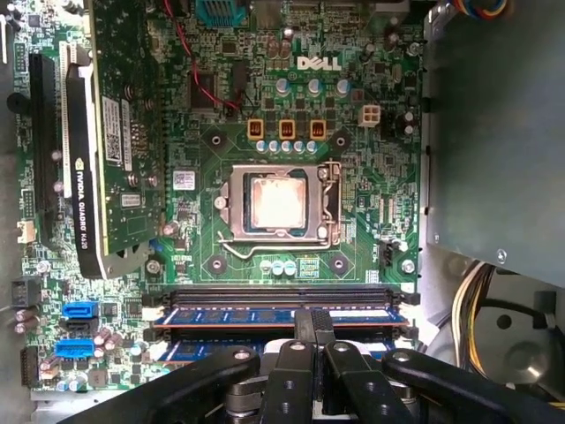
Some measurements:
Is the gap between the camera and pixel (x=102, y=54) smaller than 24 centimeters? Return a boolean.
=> True
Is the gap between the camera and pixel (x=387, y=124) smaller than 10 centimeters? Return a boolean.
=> False
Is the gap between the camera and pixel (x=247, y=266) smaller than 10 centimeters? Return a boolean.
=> False
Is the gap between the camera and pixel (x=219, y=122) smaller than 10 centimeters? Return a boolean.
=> False
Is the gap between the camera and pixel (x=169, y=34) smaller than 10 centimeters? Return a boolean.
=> False
